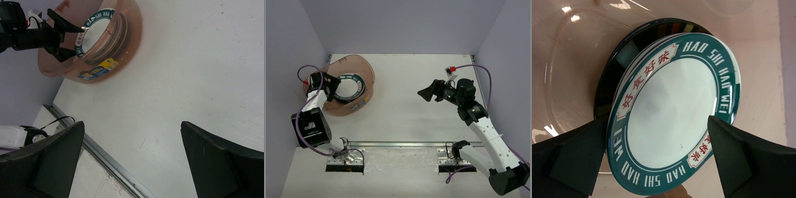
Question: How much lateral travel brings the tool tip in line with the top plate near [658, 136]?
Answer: 0.4 cm to the left.

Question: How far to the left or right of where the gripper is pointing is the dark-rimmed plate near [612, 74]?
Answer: 4.8 cm to the left.

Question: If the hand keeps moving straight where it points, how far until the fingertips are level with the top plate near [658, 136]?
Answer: 1.6 cm.

